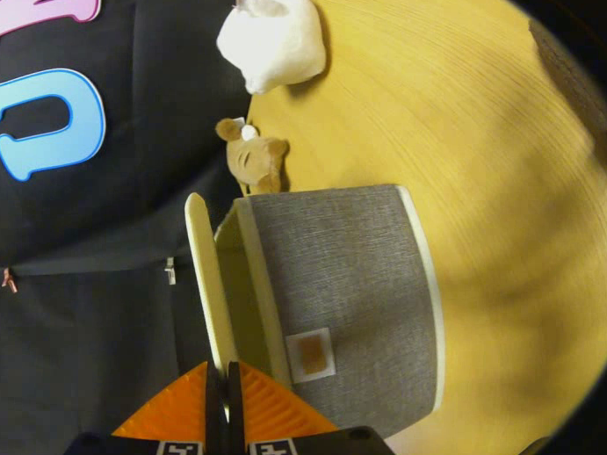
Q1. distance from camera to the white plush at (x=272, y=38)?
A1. 26.5 cm.

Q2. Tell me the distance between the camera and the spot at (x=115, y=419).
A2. 59.0 cm.

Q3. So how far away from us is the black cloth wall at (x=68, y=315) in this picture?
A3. 72.5 cm.

